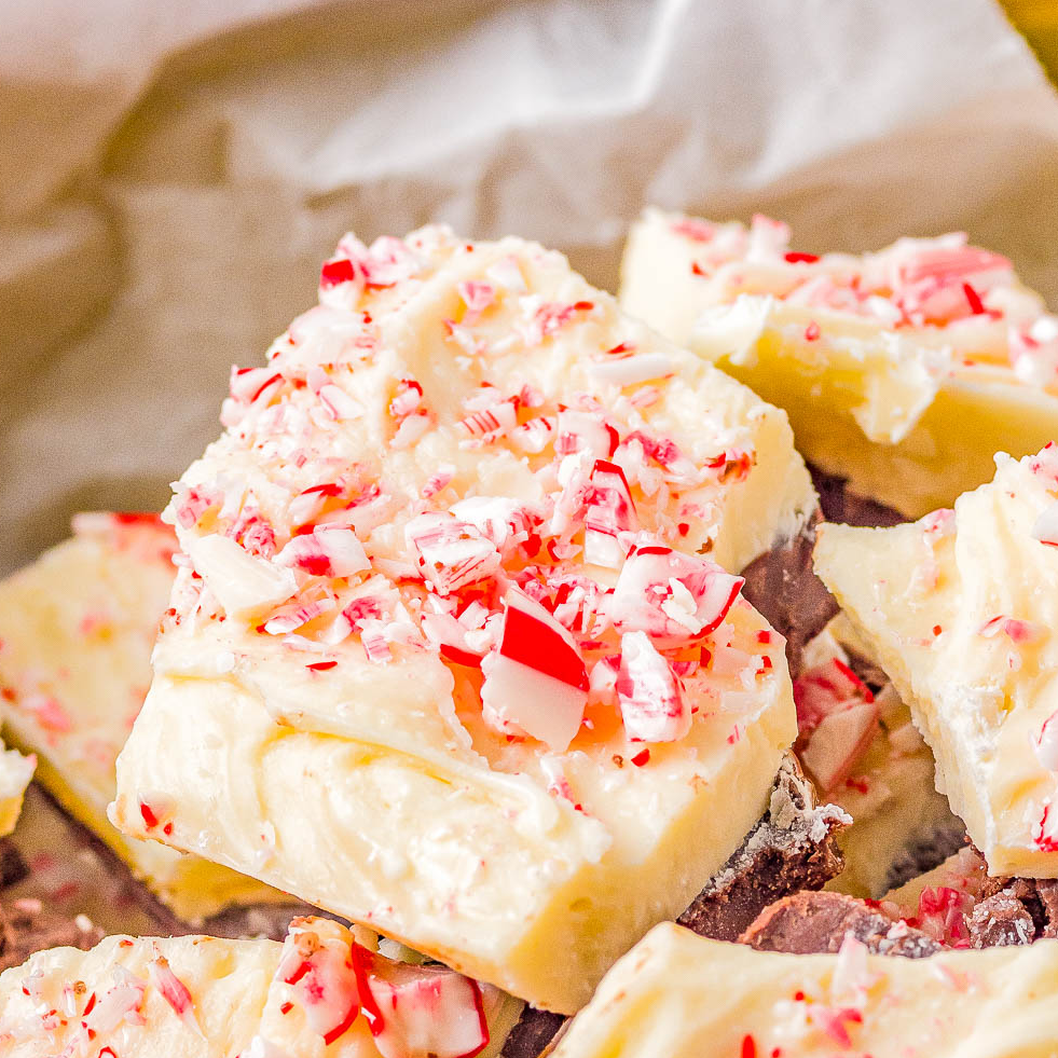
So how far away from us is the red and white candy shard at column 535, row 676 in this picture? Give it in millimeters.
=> 178 mm from the camera.
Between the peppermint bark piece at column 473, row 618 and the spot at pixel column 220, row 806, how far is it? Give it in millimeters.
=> About 23 mm, straight-line.
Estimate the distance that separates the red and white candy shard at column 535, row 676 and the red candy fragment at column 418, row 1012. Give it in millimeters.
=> My estimate is 25 mm.
